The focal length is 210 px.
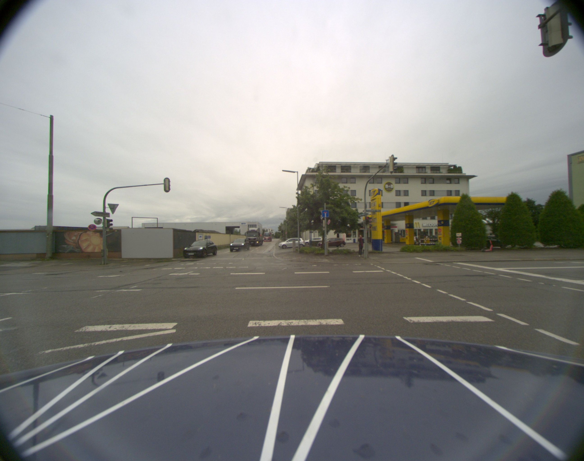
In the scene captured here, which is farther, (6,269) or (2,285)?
(6,269)

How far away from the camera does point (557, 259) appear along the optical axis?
13956mm

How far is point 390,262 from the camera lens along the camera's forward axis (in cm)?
1394

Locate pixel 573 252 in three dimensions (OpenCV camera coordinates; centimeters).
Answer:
(2352, 169, 1718)

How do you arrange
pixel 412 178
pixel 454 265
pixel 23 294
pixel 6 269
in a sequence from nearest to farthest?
pixel 23 294 → pixel 454 265 → pixel 6 269 → pixel 412 178

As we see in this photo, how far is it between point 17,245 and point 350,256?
86.9 ft

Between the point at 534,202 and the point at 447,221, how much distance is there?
3180cm

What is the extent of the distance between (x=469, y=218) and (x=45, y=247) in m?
36.1

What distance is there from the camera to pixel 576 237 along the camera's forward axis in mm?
19248

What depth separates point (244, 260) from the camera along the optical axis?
1741 centimetres

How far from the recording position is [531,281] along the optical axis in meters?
7.78

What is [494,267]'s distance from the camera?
11180 millimetres

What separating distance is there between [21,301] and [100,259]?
41.8ft

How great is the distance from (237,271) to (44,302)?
673 cm

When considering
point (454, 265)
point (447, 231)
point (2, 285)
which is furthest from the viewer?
point (447, 231)

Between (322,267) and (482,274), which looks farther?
(322,267)

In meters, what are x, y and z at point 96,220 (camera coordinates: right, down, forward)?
(-13.22, -0.81, 13.80)

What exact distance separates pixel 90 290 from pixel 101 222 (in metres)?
9.35

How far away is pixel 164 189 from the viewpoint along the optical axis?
48.3 feet

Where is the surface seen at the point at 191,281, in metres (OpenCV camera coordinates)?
(-4.27, 2.05, 8.62)

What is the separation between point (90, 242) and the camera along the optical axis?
16.4 meters

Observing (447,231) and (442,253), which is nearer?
(442,253)

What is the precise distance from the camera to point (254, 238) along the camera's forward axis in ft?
132
